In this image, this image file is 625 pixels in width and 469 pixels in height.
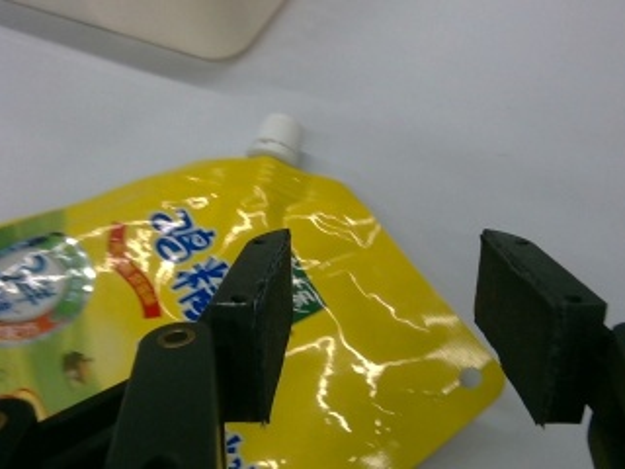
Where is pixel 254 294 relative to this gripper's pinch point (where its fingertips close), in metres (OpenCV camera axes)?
(-0.028, 0.004, -0.036)

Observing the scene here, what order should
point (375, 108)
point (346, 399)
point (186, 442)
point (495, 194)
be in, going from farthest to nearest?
point (375, 108) → point (495, 194) → point (346, 399) → point (186, 442)

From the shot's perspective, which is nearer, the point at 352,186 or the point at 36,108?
the point at 352,186

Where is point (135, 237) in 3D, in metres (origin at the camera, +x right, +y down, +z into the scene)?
(-0.066, 0.001, 0.166)

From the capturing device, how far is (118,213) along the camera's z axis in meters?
0.169

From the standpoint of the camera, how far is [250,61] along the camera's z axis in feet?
0.766

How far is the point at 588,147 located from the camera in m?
0.195

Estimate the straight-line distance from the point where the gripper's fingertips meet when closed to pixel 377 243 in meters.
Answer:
0.055

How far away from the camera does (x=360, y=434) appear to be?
0.133 metres

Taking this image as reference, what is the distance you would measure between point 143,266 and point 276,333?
9.4 centimetres

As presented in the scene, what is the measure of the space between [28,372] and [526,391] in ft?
0.466

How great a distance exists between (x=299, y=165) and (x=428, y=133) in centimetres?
6.5

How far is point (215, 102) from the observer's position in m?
0.219

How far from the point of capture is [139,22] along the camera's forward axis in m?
0.221

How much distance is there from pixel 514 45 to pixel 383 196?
0.434 ft

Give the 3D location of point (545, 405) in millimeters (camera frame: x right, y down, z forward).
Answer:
(41, 30, 71)

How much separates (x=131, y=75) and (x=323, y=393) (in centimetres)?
19.2

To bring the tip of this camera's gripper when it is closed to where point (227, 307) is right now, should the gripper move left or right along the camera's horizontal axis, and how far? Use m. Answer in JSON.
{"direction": "left", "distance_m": 0.033}

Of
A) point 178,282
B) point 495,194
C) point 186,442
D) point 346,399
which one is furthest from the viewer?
point 495,194

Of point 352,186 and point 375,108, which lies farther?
point 375,108

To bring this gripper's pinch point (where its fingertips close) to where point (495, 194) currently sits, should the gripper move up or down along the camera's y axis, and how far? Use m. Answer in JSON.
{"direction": "up", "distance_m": 0.025}

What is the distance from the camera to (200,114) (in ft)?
0.707

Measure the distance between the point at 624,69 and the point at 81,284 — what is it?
284mm

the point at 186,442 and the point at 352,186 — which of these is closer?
the point at 186,442

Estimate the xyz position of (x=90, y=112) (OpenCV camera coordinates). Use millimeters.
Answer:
(-109, -61, 219)

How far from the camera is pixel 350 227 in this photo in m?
0.169

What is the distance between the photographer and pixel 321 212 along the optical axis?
17.3cm
